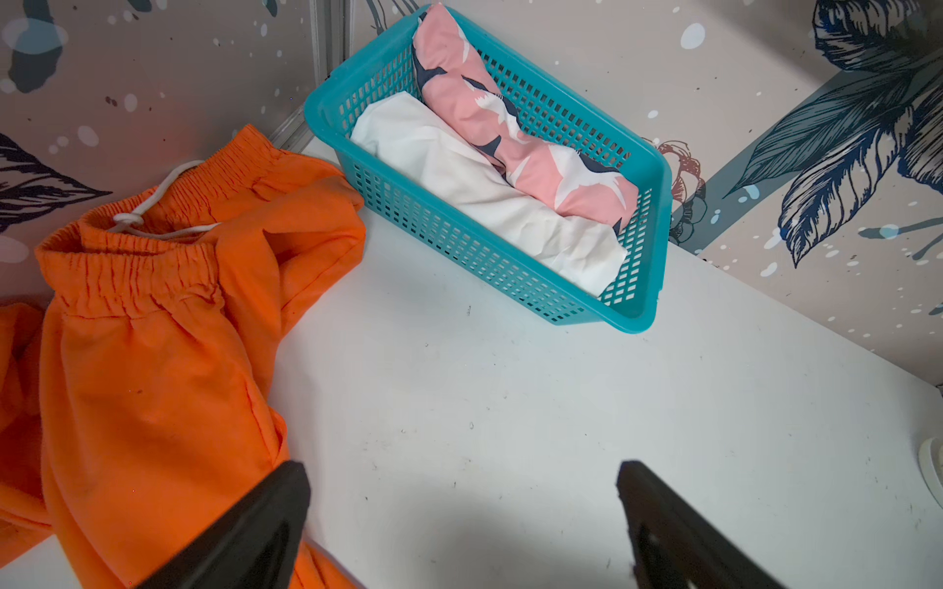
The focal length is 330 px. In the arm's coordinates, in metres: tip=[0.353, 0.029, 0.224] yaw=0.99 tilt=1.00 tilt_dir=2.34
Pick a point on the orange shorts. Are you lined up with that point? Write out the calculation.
Orange shorts: pixel (153, 381)
Where the gripper would land, going straight down: (383, 477)
Gap right in the picture ≈ -0.158 m
Gap up in the picture ≈ 0.052 m
Picture right, in the arm's axes = (cos(yaw), sin(yaw)) = (cos(0.99), sin(0.99)) = (0.549, 0.836)
Picture up, in the arm's axes = (-sin(yaw), cos(yaw)) = (-0.836, 0.549)
Move = gap right × picture right + gap up × picture up = -0.158 × (0.549, 0.836) + 0.052 × (-0.836, 0.549) = (-0.130, -0.104) m
New position = tip + move = (0.353, 0.029) + (-0.130, -0.104) = (0.223, -0.075) m
Length of the move = √((-0.130)² + (-0.104)²) = 0.166 m
Lined up (within 0.02 m)? 0.166 ≥ 0.02, so no
